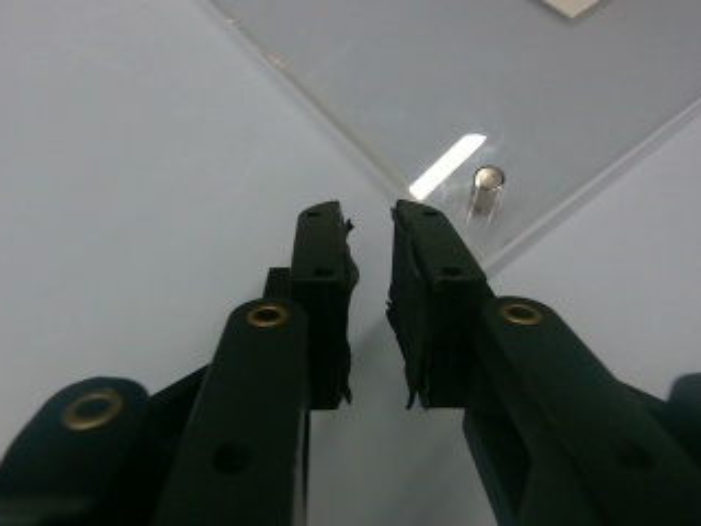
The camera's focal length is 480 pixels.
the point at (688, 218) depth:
5 inches
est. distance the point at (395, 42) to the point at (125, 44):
4 inches
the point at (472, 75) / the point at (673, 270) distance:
3 inches
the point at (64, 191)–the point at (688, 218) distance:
7 inches
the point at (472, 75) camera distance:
6 inches
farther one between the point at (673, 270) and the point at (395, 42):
The point at (395, 42)
